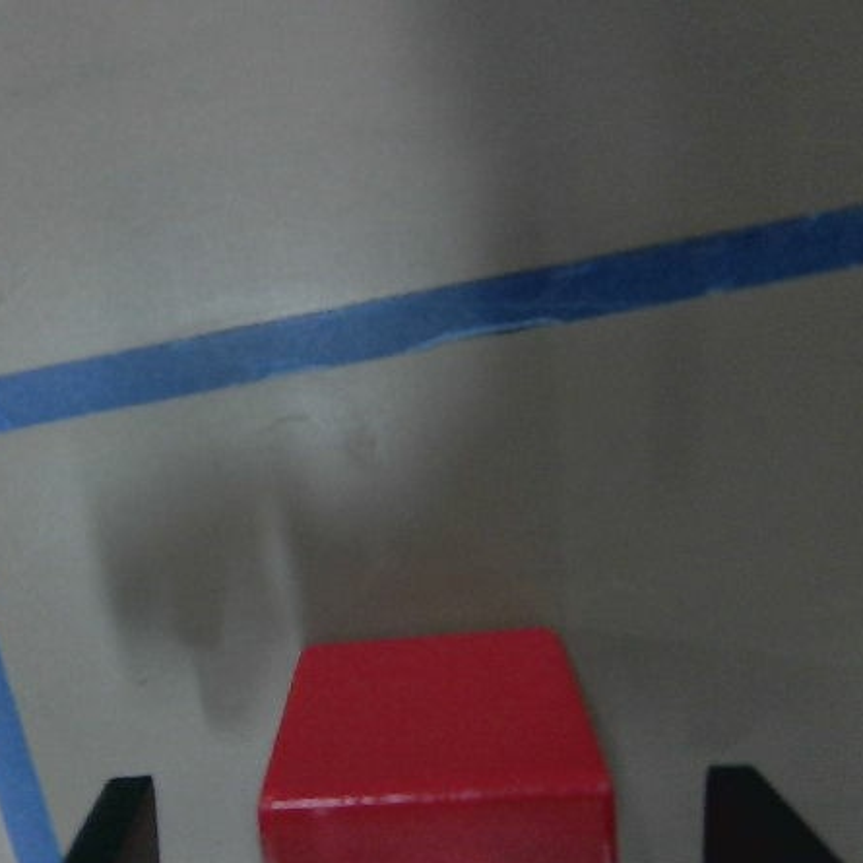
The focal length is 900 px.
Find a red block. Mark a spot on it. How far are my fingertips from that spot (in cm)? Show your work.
Where the fingertips would meet: pixel (424, 791), depth ~ 16.0 cm
Red block: pixel (437, 790), depth ~ 12.5 cm
Forward = object depth - fingertip depth = 12.5 - 16.0 = -3.5 cm
Right of the fingertips ~ -0.1 cm
Down from the fingertips ~ -1.3 cm
Total distance = sqrt(forward**2 + right**2 + down**2) = sqrt((-3.5)**2 + (-0.1)**2 + (-1.3)**2) = 3.7 cm
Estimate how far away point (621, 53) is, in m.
0.143
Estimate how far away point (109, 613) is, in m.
0.172
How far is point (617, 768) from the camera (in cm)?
17.5
